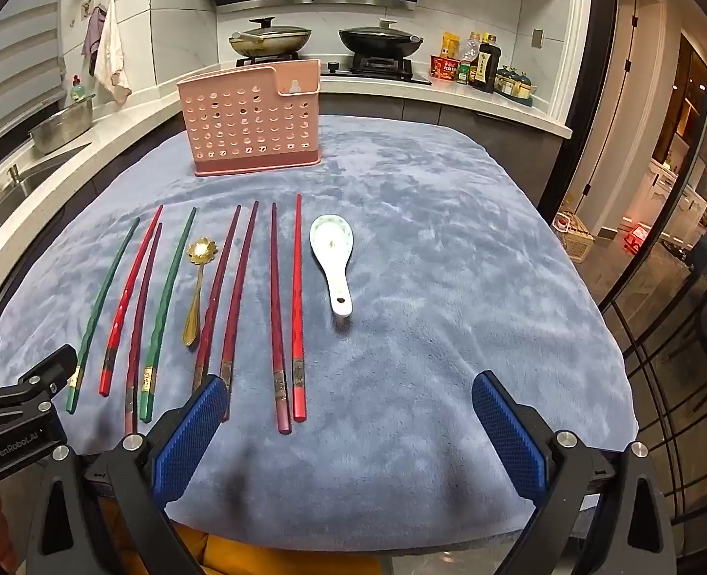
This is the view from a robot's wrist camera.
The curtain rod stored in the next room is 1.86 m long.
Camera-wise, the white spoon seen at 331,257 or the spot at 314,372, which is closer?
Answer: The spot at 314,372
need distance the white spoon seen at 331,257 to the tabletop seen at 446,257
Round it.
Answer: 10cm
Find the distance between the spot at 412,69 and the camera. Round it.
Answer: 111cm
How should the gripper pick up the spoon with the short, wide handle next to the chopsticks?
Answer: Grip it gently by the handle and avoid dropping it, as it could chip or break.
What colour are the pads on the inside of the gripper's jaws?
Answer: The pads are blue.
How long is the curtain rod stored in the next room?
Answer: 1.86 m
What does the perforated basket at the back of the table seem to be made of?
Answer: It seems to be made of plastic.
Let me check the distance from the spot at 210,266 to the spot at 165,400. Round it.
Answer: 12cm
